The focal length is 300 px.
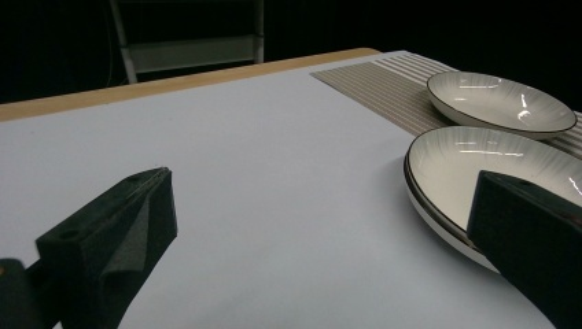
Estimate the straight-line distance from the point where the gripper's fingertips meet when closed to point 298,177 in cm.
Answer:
17.6

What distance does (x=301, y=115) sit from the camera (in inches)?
15.29

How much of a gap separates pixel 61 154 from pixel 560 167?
47.9 cm

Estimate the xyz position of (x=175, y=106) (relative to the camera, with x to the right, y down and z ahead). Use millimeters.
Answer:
(-150, -76, 385)

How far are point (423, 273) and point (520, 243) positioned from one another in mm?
158

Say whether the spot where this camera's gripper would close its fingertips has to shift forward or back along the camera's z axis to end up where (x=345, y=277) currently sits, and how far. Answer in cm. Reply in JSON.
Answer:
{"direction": "forward", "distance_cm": 9.3}

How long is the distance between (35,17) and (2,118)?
125.8 cm

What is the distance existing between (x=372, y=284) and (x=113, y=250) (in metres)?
0.18

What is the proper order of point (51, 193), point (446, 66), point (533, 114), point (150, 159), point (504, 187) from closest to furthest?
point (504, 187) < point (51, 193) < point (150, 159) < point (533, 114) < point (446, 66)

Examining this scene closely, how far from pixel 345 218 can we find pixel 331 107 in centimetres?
20.5

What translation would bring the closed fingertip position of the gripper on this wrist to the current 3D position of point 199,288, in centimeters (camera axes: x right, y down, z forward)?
(-6.8, 7.2, 7.7)

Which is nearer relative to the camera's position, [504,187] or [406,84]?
[504,187]

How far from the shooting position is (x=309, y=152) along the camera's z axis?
1.065 feet

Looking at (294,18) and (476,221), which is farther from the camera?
(294,18)

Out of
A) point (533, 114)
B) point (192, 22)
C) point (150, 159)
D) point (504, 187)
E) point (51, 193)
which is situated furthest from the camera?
point (192, 22)

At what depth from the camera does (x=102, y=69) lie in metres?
1.45

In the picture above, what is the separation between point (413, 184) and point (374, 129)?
0.494 ft

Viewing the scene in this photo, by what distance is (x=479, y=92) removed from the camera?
47.3 cm

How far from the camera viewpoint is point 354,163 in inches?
12.37

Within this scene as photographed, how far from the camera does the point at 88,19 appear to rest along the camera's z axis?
1324 millimetres

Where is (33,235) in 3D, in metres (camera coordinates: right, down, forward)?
(-0.184, 0.050, 0.211)

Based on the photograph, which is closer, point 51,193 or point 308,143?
point 51,193

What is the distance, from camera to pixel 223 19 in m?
1.64

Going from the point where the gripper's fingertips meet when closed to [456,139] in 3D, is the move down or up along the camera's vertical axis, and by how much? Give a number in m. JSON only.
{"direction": "up", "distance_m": 0.034}

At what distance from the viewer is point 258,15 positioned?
5.571 feet

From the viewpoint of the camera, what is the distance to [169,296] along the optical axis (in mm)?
184

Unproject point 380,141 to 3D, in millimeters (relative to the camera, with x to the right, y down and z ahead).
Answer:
(106, -27, 354)
